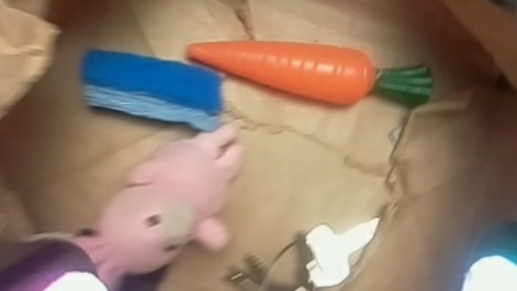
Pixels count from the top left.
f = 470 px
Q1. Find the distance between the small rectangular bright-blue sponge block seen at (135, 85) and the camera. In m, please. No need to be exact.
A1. The small rectangular bright-blue sponge block seen at (135, 85) has a depth from the camera of 0.22 meters.

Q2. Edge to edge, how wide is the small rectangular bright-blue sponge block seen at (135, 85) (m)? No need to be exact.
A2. The true width of the small rectangular bright-blue sponge block seen at (135, 85) is 0.03 meters.

